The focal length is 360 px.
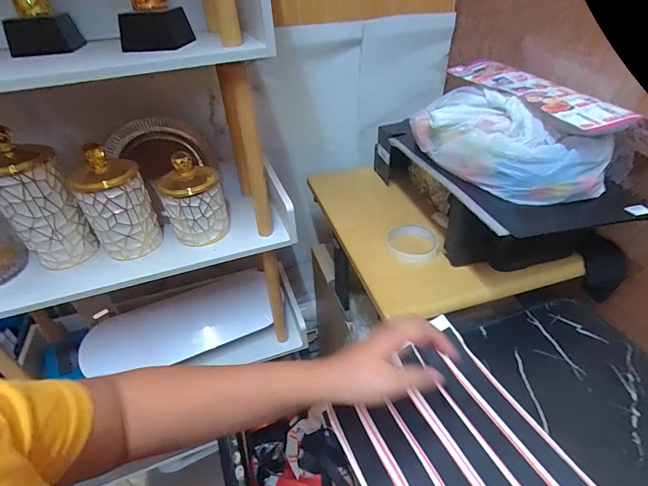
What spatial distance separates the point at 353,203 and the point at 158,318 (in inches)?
23.49

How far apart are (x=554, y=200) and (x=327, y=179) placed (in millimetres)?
440

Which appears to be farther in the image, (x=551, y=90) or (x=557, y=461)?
(x=551, y=90)

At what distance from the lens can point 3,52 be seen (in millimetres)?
571

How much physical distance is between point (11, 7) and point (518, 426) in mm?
914

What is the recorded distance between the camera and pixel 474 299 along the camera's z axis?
541mm

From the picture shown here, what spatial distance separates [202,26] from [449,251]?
60.5 cm

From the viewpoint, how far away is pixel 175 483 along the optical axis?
104.1 cm

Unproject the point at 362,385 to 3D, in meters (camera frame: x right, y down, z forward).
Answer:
(0.037, 0.135, 0.344)

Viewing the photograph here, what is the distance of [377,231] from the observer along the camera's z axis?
2.110ft

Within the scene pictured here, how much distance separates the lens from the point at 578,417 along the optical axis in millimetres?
427

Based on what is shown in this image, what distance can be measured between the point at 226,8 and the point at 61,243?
46.7 centimetres

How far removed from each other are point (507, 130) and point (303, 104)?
0.529 m

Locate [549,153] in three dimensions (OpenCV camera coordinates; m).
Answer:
(0.301, -0.119, 0.484)

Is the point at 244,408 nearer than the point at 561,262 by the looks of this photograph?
Yes

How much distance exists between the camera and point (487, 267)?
0.577 metres

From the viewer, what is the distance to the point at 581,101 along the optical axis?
50.0cm

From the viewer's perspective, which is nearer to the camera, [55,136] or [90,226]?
[90,226]

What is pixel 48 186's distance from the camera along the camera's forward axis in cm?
58.6

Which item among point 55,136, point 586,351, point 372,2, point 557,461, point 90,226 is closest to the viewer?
point 557,461

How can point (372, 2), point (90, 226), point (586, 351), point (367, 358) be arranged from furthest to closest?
point (372, 2)
point (90, 226)
point (586, 351)
point (367, 358)

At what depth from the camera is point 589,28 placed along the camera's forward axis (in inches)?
23.58

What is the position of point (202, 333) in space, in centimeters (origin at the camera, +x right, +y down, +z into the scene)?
(-32.8, 24.3, 97.9)
